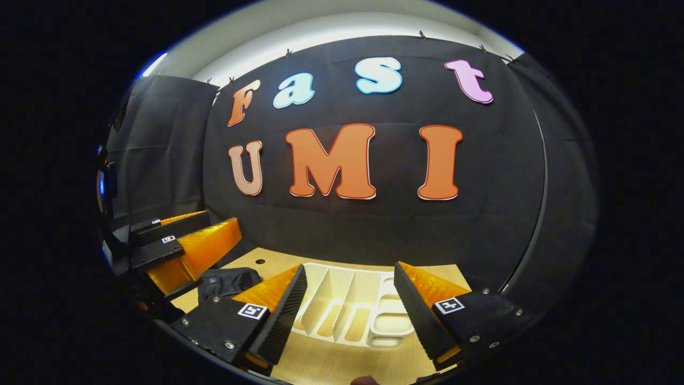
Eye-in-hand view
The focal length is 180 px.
[INFO] the white slotted plastic bookshelf seen at x=352, y=305 distance from lens: 443 millimetres
[INFO] the black fabric schoolbag seen at x=226, y=282 z-depth: 444 millimetres
[INFO] distance camera to point x=445, y=255: 582 millimetres
